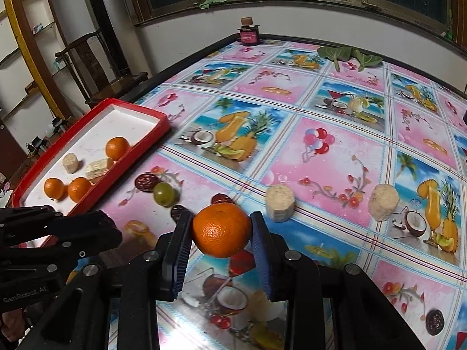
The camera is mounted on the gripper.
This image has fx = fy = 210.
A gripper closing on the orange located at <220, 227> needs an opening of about 0.032 m.
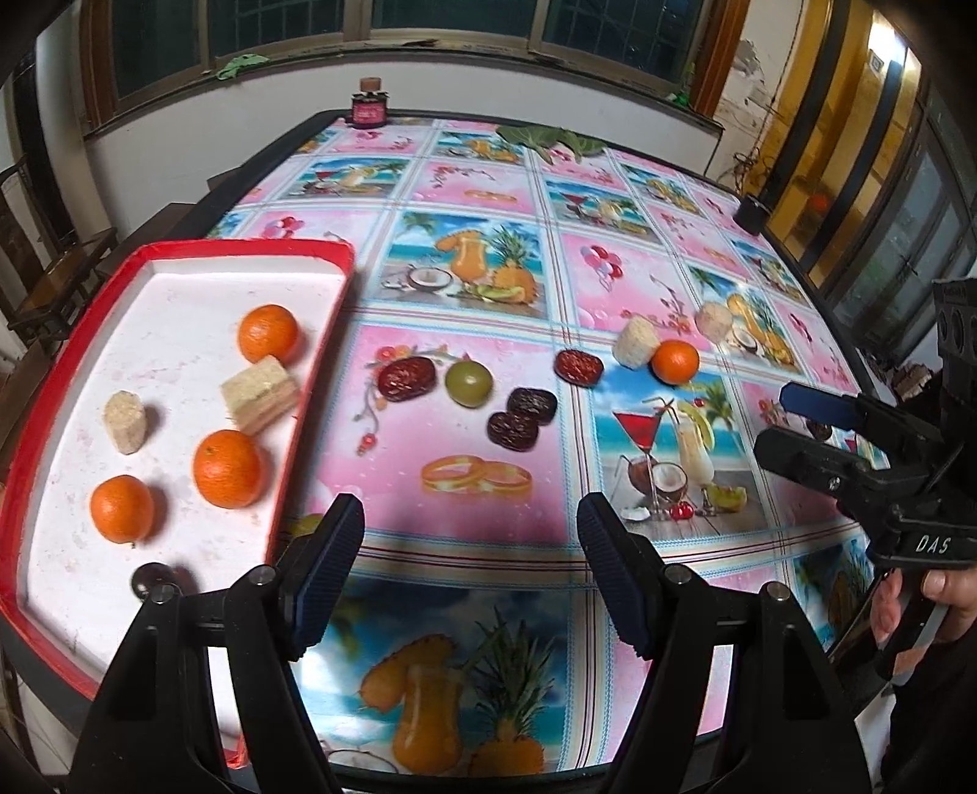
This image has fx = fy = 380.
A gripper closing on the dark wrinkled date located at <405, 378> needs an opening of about 0.021 m.
